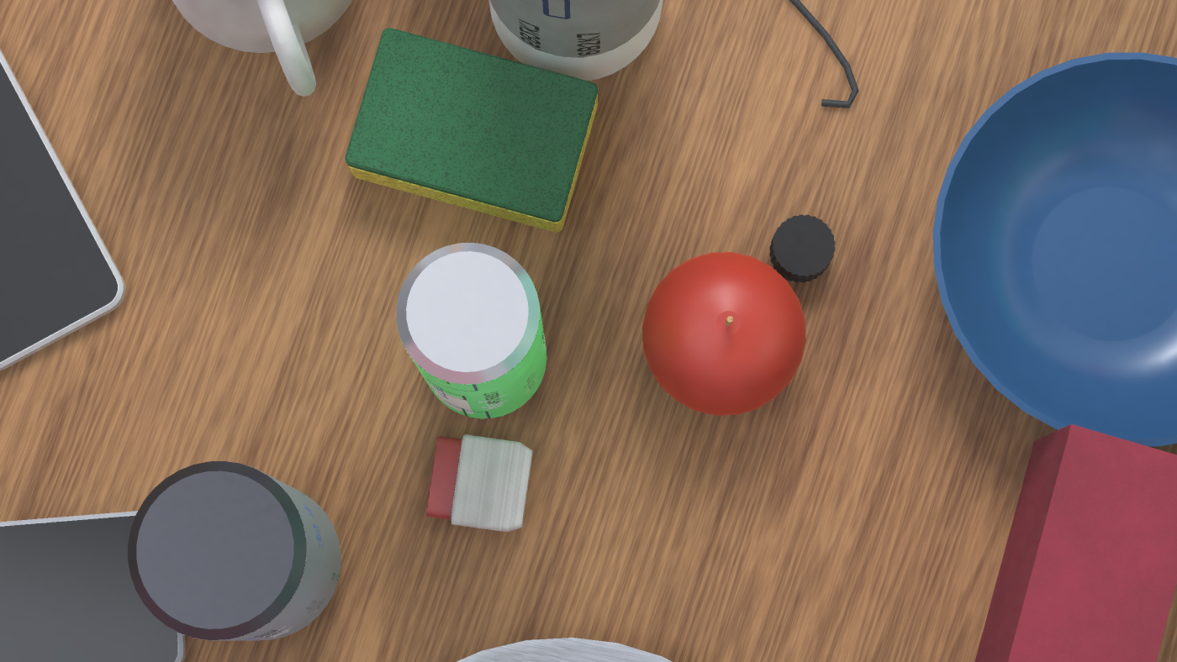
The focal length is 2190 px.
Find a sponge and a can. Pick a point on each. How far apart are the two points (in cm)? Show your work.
Sponge: at (472, 129), depth ≈ 92.1 cm
Can: at (473, 328), depth ≈ 80.4 cm
Gap across the image ≈ 8.4 cm
Depth gap = 92.1 - 80.4 = 11.7 cm
Distance = √(gap across the image² + depth gap²) = √(8.4² + 11.7²) = 14.4 cm
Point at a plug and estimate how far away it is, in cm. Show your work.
Location: (480, 482)
Opposite edges: (431, 475), (527, 489)
Size in pixels = √((527 - 431)² + (489 - 475)²) = 97 px
Actual size ≈ 4.1 cm
Distance = focal length × actual size / size in pixels = 2190 × 4.1 / 97 = 92.6 cm
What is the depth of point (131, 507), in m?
0.929
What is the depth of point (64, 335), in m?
0.936
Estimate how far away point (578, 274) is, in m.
0.943
